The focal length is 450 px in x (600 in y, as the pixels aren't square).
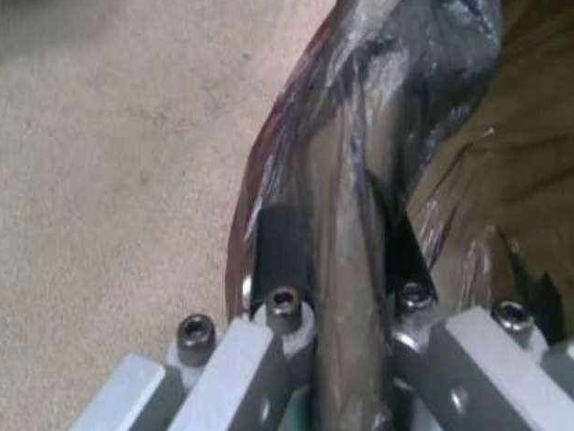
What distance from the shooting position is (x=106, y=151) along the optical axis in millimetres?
406

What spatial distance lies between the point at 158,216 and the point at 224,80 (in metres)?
0.14

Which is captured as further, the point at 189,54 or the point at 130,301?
the point at 189,54

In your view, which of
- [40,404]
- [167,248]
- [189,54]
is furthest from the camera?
[189,54]

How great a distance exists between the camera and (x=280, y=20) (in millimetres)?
545

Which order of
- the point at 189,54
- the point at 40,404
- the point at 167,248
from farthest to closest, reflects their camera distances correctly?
the point at 189,54 > the point at 167,248 > the point at 40,404

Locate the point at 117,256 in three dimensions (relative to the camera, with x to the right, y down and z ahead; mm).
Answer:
(-140, 25, 374)

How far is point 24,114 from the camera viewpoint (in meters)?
0.39

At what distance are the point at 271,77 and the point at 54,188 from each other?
0.24 metres

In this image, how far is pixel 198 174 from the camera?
0.43 metres

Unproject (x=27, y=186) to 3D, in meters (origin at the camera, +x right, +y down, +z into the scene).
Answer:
(-0.217, -0.018, 0.371)

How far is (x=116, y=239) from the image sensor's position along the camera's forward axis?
0.38 m

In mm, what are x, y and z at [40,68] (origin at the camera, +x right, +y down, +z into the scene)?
(-233, -104, 416)

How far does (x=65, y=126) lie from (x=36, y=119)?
0.02 metres

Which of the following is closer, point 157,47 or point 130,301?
point 130,301

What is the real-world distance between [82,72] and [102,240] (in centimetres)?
13.9

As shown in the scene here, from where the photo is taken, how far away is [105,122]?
41.7 centimetres

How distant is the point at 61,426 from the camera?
0.32 m

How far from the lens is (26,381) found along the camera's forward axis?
12.61 inches

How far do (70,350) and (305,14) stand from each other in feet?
1.30

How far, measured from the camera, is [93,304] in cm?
35.4

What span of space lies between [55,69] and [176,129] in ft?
0.40
